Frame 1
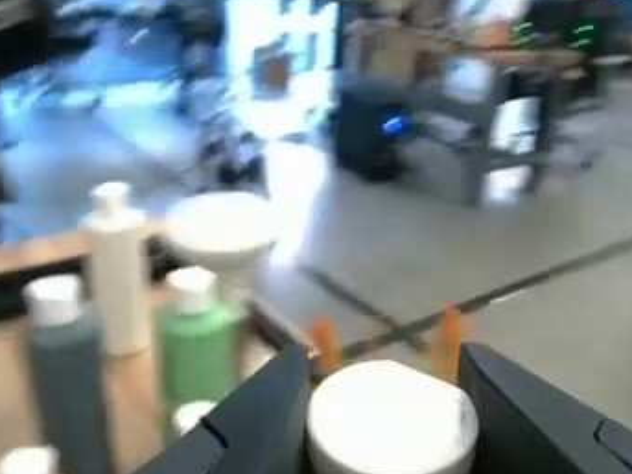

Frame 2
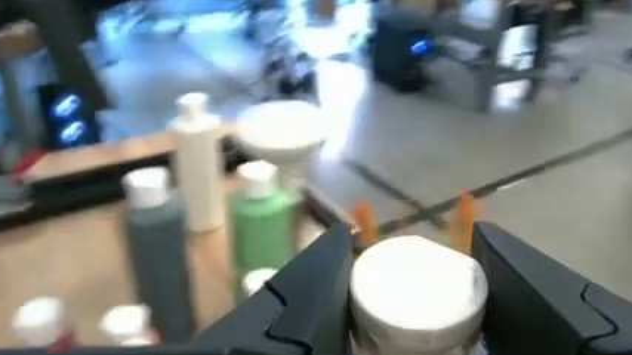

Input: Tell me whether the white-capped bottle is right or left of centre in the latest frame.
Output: Left.
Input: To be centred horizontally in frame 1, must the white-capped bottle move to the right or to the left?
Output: Right.
